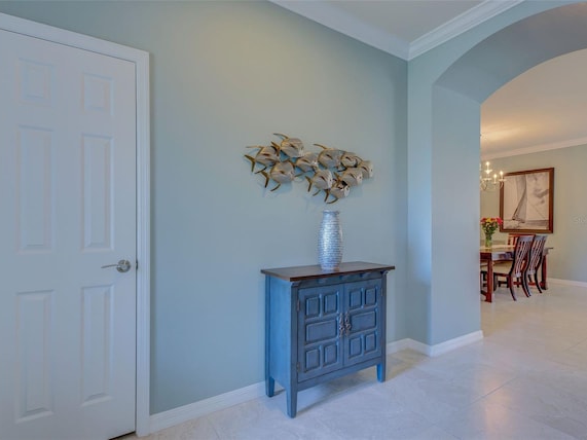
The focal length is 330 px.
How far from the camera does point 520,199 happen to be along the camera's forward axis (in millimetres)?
6795

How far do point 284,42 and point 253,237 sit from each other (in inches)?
55.1

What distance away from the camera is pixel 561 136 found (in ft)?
19.4

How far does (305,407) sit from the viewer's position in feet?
6.70

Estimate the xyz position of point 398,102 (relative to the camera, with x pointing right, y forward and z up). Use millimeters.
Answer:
(964, 3040, 1087)

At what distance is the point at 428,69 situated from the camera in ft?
9.63

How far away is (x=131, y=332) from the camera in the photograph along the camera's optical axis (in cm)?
174

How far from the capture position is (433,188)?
2.92 m

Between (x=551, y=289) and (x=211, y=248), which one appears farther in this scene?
(x=551, y=289)

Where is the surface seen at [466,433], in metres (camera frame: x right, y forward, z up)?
(0.94, 1.80, -1.16)

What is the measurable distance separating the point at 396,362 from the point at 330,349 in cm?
95

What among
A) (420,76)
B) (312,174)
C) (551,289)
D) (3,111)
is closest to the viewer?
(3,111)

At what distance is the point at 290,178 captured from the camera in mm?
2266

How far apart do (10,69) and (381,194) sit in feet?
8.46

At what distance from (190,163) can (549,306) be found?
16.9 feet

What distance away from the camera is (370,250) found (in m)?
2.82

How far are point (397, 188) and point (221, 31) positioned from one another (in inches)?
76.4

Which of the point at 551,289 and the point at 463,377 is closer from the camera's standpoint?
the point at 463,377

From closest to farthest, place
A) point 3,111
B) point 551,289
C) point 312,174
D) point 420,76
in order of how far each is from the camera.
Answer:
point 3,111 < point 312,174 < point 420,76 < point 551,289

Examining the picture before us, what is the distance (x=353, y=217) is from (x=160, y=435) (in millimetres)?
1957

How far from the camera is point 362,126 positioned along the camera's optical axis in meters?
2.79

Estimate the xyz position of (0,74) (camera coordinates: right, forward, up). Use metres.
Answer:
(-1.32, 1.42, 0.66)

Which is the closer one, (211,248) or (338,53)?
(211,248)
